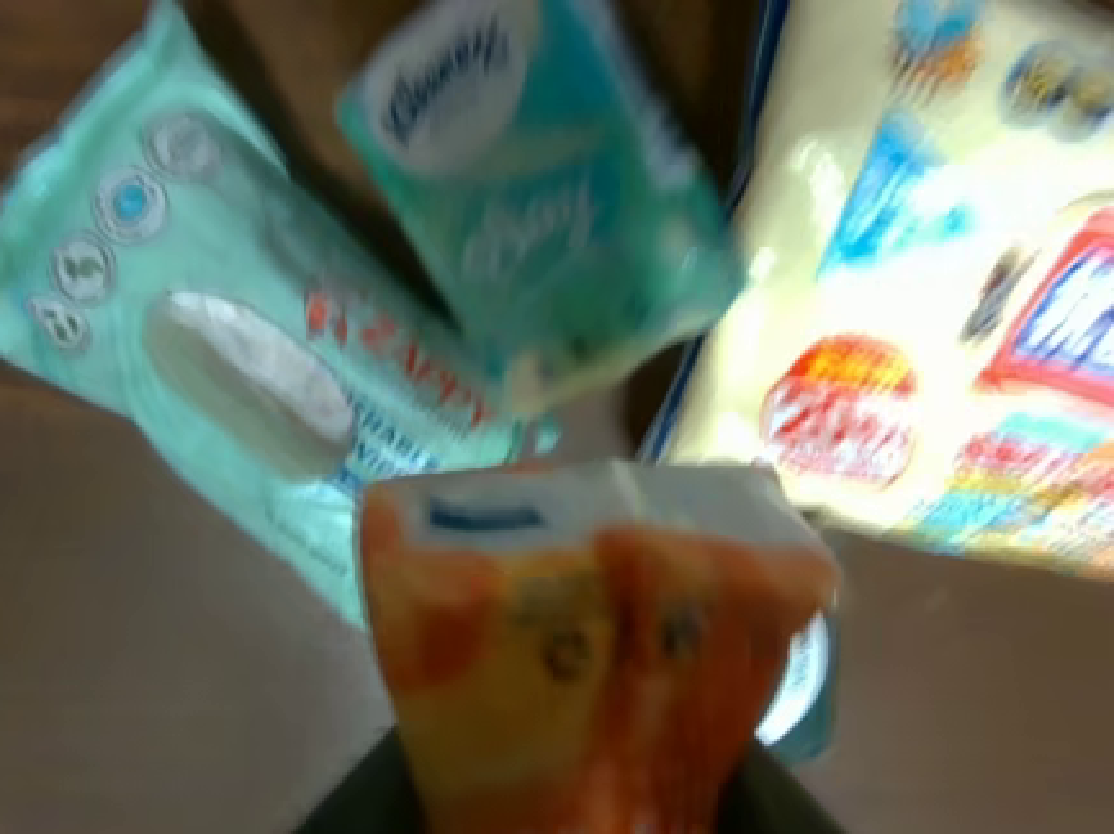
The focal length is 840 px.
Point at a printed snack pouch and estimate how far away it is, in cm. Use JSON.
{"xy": [595, 593], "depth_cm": 7.1}
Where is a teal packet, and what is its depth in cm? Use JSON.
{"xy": [160, 281], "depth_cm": 15.6}
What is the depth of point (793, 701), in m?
0.206
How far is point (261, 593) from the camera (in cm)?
21.1
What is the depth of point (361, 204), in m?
0.186
